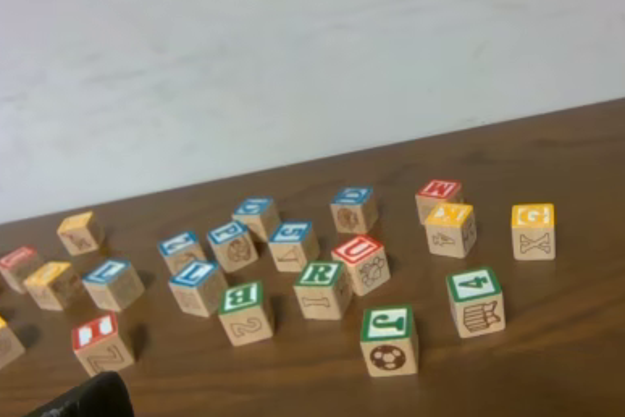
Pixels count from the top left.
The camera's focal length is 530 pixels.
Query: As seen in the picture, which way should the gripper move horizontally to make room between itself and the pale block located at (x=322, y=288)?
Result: right
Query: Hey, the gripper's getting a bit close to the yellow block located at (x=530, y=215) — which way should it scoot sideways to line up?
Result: right
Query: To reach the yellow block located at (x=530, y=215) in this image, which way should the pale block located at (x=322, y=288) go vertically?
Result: up
